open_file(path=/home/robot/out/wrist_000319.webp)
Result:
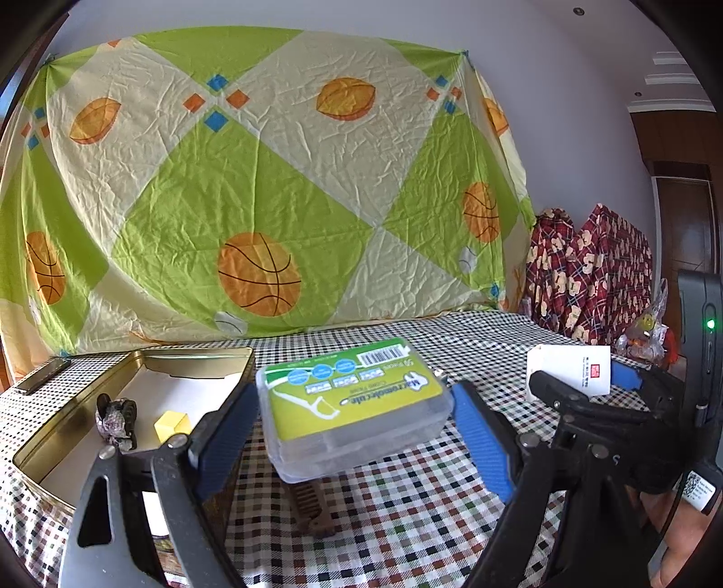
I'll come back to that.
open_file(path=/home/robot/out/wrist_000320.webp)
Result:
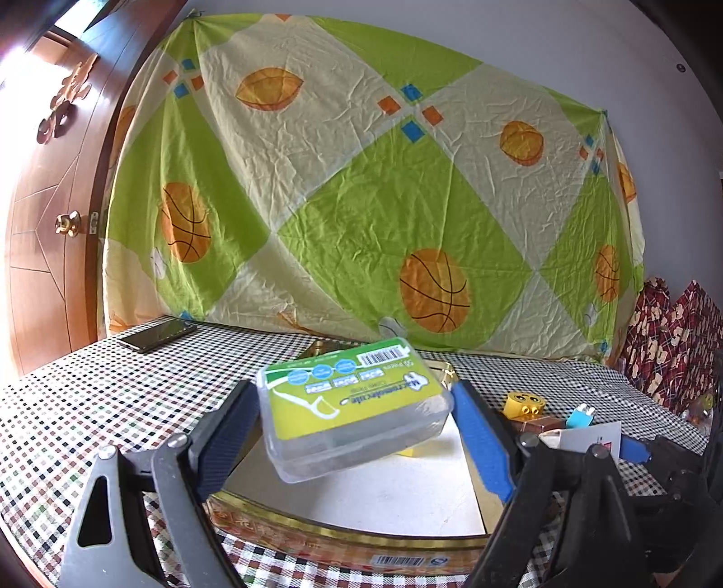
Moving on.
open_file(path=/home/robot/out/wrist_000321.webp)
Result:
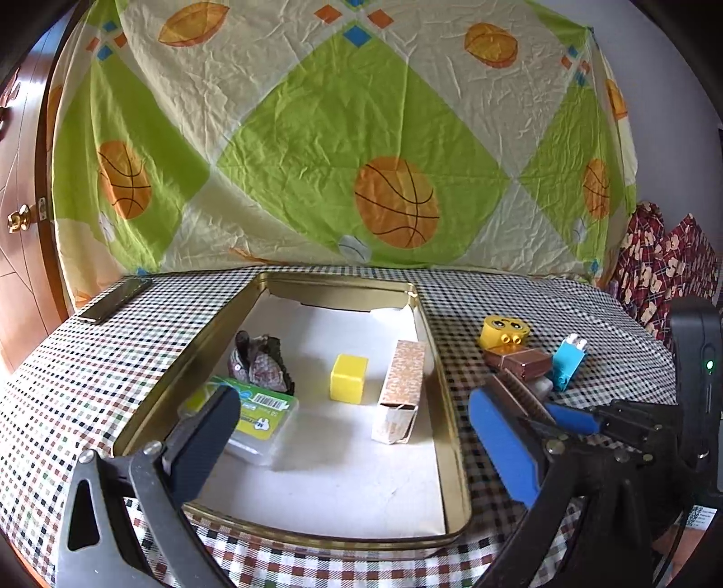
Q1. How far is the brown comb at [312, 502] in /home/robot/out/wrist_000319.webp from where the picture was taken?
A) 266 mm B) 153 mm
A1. B) 153 mm

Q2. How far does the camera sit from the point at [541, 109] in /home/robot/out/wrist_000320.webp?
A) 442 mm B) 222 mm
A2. A) 442 mm

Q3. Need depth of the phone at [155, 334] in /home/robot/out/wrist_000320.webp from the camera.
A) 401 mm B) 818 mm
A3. A) 401 mm

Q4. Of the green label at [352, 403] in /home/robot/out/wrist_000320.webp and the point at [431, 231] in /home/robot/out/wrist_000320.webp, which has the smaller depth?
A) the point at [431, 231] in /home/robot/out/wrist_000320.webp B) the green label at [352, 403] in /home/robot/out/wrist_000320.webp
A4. B) the green label at [352, 403] in /home/robot/out/wrist_000320.webp

